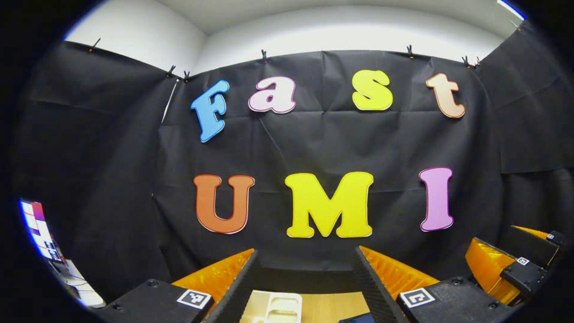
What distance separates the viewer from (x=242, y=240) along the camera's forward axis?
74.9 cm

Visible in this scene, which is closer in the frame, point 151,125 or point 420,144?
point 420,144

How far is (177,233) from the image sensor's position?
2.611 feet

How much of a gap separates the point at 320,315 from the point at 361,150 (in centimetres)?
75.7

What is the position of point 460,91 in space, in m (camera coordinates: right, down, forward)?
(0.854, -0.428, 0.611)

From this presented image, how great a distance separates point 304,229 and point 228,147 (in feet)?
1.680

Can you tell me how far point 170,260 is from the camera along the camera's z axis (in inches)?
30.33

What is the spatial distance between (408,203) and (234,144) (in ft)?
2.580

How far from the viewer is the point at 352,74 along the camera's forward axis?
767mm

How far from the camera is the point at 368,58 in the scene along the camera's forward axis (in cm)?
77.2

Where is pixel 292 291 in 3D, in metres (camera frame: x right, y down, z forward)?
(0.004, 0.644, 0.667)

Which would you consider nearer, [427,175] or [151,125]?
[427,175]

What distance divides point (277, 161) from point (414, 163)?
56.2 centimetres

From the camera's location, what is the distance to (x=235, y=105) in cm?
89.3

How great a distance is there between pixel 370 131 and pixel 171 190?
97.2cm

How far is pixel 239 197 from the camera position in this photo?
784 millimetres

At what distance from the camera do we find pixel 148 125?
86.5 cm

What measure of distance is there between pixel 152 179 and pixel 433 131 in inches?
55.12

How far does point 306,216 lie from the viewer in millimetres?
704

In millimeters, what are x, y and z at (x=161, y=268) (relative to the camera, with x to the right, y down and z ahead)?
(-703, 627, 717)
